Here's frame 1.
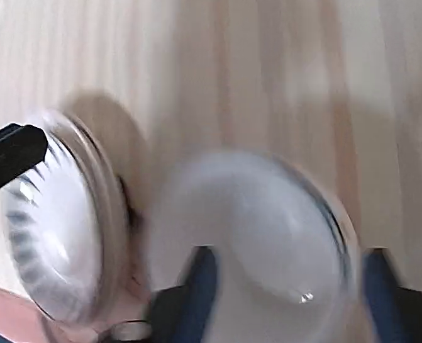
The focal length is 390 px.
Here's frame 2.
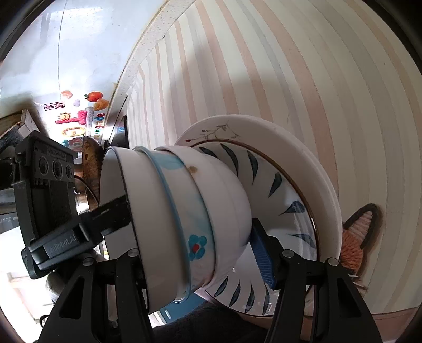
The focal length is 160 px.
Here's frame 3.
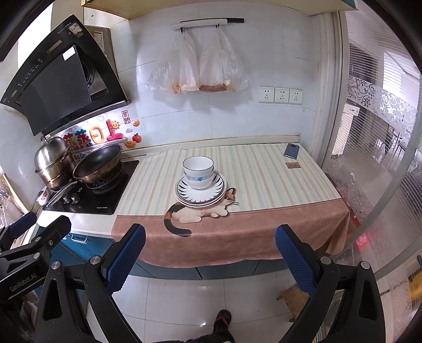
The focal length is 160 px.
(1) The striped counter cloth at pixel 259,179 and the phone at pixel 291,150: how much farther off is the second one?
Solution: roughly 141 mm
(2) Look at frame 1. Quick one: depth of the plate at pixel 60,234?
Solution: roughly 364 mm
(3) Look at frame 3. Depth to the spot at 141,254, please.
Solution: roughly 568 mm
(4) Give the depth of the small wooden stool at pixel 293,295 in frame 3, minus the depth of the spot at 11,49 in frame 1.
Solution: 281 mm
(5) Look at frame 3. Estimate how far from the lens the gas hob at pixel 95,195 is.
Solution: roughly 666 mm
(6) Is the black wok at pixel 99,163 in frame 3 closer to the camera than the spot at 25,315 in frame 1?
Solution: no
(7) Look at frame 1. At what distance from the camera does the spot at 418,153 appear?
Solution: roughly 199 mm
